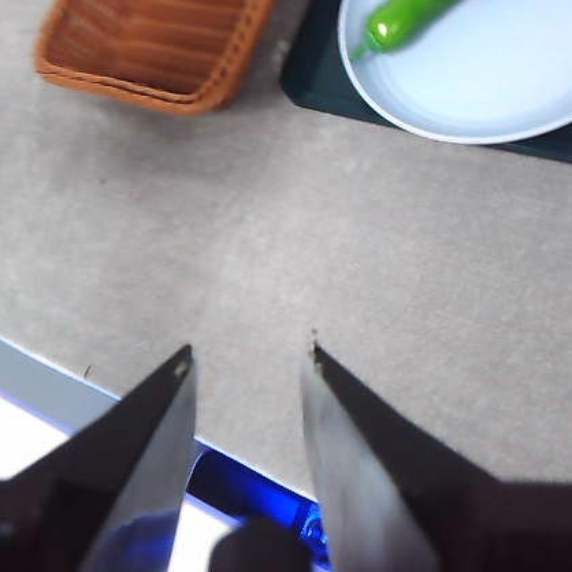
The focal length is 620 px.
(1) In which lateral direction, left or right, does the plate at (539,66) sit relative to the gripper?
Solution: Right.
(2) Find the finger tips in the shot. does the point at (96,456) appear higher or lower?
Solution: Lower.
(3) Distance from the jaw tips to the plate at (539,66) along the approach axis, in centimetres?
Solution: About 30.3 cm.
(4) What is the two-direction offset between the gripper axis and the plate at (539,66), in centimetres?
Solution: Right: 18.3 cm; up: 3.3 cm.
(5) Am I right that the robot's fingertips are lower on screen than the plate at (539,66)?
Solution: Yes.
